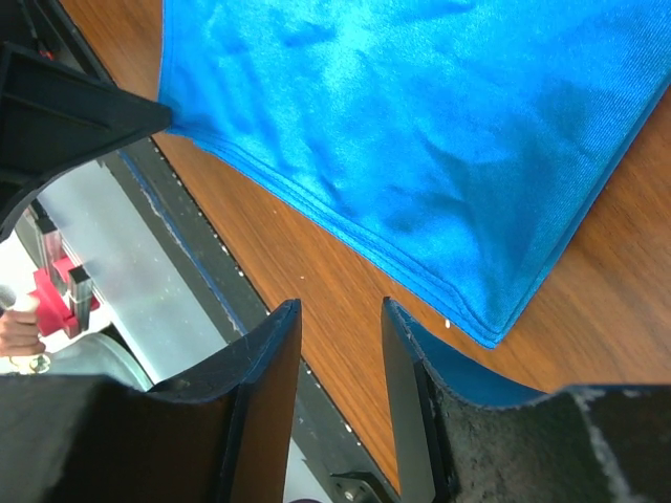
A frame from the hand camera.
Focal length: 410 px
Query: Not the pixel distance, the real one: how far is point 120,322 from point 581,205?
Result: 78.4 cm
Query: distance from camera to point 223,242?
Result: 34.4 cm
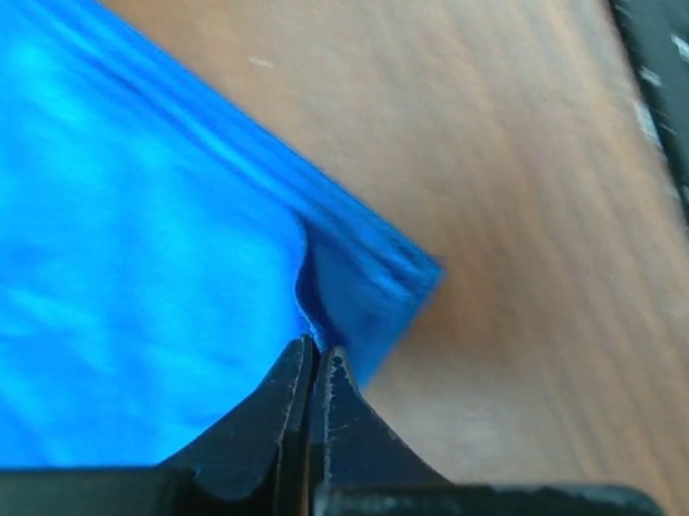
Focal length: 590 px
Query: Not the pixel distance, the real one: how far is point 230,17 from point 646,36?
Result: 11.1 cm
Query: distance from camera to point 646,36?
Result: 14.0 cm
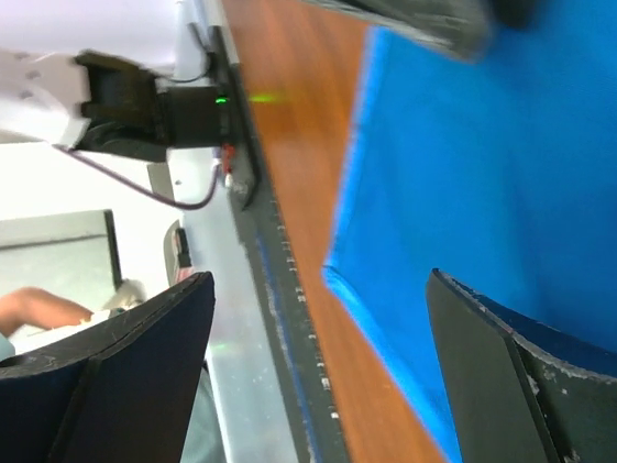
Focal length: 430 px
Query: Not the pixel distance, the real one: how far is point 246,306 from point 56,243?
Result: 226.4 cm
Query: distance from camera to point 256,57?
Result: 38.2 cm
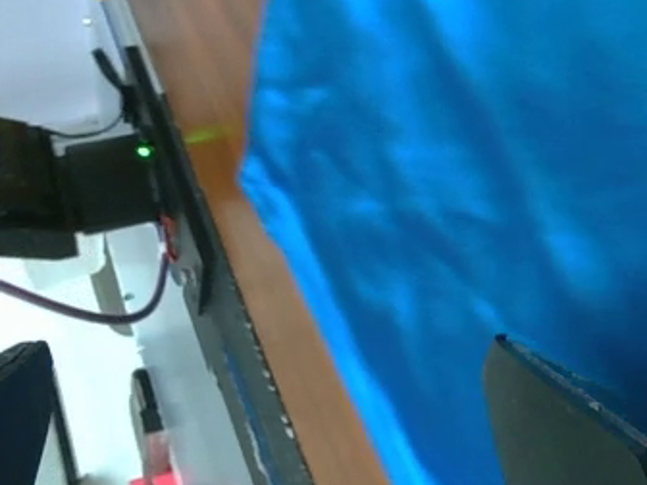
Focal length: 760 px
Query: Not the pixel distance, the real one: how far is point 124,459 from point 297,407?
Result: 224.6 cm
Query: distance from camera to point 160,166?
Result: 49.7 cm
